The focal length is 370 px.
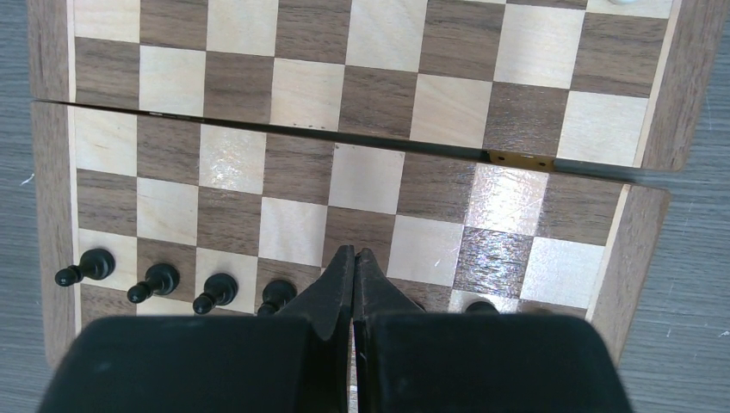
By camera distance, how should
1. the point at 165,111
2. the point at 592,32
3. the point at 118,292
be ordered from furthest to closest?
1. the point at 118,292
2. the point at 165,111
3. the point at 592,32

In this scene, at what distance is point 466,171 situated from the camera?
15.9cm

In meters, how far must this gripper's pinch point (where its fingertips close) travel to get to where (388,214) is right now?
0.028

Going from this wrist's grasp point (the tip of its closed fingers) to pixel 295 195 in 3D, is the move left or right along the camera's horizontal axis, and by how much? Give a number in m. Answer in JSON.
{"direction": "left", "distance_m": 0.026}

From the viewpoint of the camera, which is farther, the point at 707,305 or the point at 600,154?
the point at 707,305

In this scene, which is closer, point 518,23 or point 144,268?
point 518,23

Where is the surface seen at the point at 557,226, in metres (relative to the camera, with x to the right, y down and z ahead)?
(0.085, 0.007, 0.160)

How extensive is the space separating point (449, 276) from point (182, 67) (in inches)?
5.94

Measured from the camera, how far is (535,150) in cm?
15.3

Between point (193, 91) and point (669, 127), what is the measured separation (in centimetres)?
19.9

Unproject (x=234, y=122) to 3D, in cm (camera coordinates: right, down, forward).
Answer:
(-5.7, -4.0, 16.8)

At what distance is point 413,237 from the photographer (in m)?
0.167

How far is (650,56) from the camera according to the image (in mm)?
144

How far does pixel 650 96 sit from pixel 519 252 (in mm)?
80

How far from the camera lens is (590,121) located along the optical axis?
0.150m

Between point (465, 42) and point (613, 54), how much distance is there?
58mm

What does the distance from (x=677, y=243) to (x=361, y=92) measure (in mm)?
171

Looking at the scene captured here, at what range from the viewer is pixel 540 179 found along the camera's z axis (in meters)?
0.157

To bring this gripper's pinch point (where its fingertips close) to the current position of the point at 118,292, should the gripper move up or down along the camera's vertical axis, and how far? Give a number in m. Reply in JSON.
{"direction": "down", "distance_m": 0.023}

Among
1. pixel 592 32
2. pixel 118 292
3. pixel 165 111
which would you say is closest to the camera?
pixel 592 32

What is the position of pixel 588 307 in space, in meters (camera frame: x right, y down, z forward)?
(0.103, 0.043, 0.166)

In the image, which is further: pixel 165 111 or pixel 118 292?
pixel 118 292

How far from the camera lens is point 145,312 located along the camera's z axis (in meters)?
0.188

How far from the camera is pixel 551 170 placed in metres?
0.160

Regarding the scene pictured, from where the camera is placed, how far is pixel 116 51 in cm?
16.3

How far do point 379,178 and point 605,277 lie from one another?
4.29 inches

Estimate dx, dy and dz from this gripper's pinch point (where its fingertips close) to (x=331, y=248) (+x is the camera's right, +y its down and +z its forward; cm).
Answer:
(-1.0, -0.1, 2.2)
